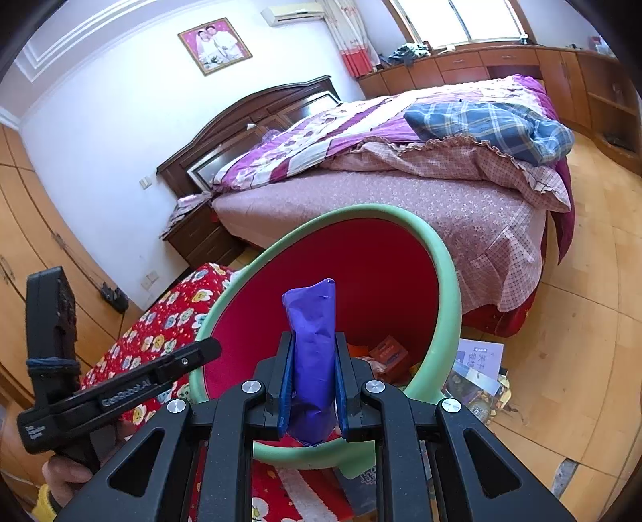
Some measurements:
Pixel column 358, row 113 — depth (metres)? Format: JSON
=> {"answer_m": 1.458}
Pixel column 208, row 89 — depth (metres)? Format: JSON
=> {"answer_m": 1.615}
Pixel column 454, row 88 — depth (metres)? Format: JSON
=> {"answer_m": 1.015}
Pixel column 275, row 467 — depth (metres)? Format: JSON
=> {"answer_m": 0.161}
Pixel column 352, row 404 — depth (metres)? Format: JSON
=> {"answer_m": 0.070}
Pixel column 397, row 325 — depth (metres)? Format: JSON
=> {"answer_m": 0.326}
